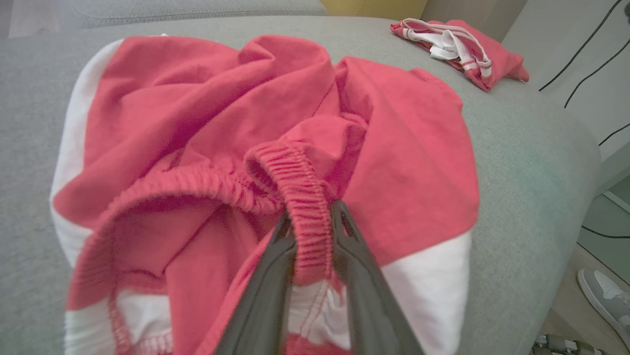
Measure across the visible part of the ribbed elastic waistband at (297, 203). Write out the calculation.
Physical size ≈ 5.5 cm
Edges: (275, 141), (325, 278)
Size in the image = sqrt((325 - 275)^2 + (278 - 141)^2) = 146 px
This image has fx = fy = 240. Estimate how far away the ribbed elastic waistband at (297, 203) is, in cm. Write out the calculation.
Distance from the camera = focal length * physical size / size in the image = 240 * 5.5 / 146 = 9.0 cm
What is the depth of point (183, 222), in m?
0.10
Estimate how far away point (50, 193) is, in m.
0.11
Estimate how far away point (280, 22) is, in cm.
31.6
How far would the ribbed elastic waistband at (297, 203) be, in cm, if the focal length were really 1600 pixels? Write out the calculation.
Distance from the camera = focal length * physical size / size in the image = 1600 * 5.5 / 146 = 60.3 cm
